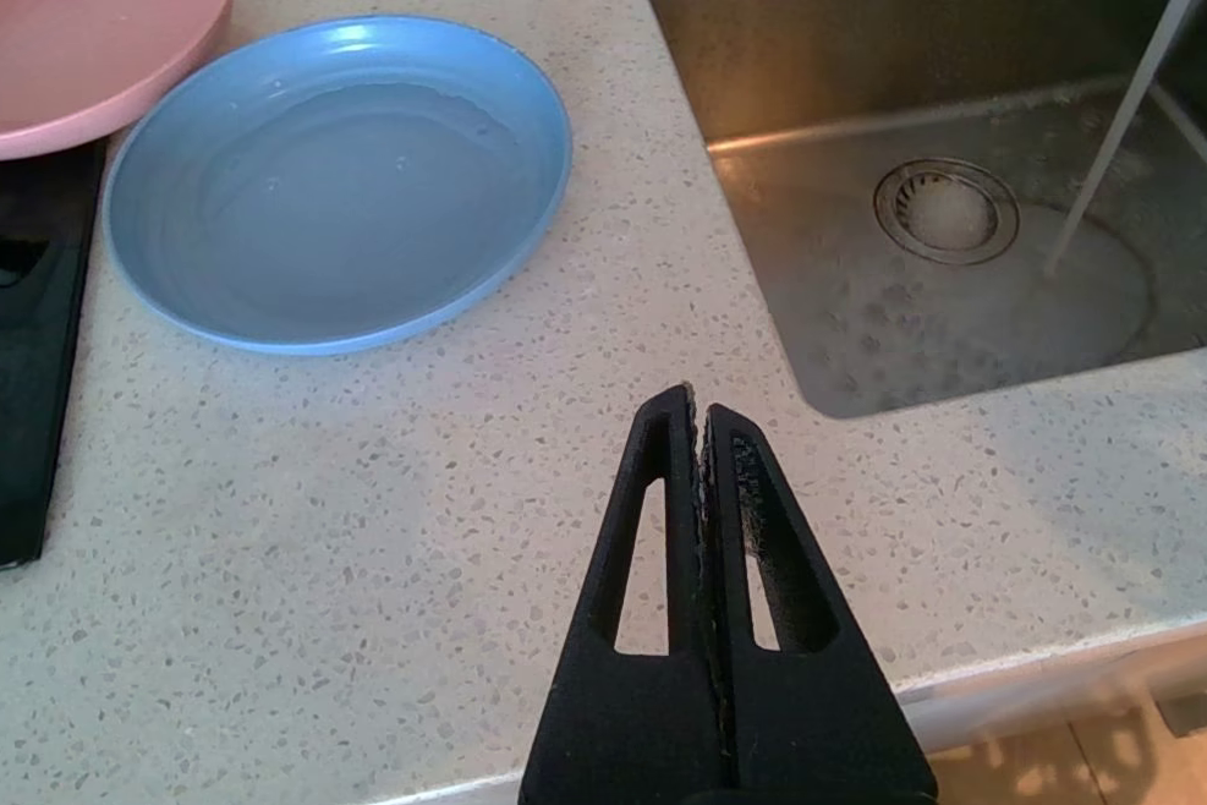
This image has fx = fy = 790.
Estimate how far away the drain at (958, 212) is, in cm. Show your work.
Real span ≈ 10.8 cm
Opposite edges: (876, 212), (1018, 212)
Span in the image = 1018 - 876 = 142 px
Depth = focal length * real span / span in the image = 790 * 10.8 / 142 = 60.1 cm
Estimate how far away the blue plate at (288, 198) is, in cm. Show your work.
Real span ≈ 20.6 cm
Opposite edges: (108, 244), (569, 129)
Span in the image = sqrt((569 - 108)^2 + (244 - 129)^2) = 475 px
Depth = focal length * real span / span in the image = 790 * 20.6 / 475 = 34.3 cm
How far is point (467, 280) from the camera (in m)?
0.340
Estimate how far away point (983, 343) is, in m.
0.555
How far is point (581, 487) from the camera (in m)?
0.299
